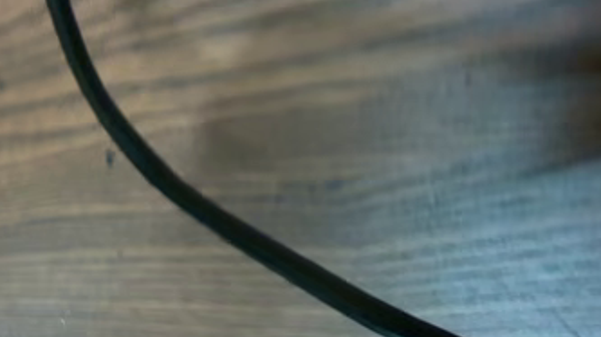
**Please identify which of the spot at pixel (33, 146) and the spot at pixel (580, 186) is nearest the camera.**
the spot at pixel (580, 186)

**Checking: how far is the spot at pixel (204, 278) from the spot at pixel (392, 8)?**
about 95 mm

**How far away does the spot at pixel (392, 8) sit from the point where this was shot?**
about 118 mm

**depth from camera for the spot at pixel (204, 278)**
about 172 mm

**am i right that the spot at pixel (296, 208) is further from camera than the spot at pixel (533, 109)**
yes

**Give me the depth of the spot at pixel (309, 74).**
about 130 mm

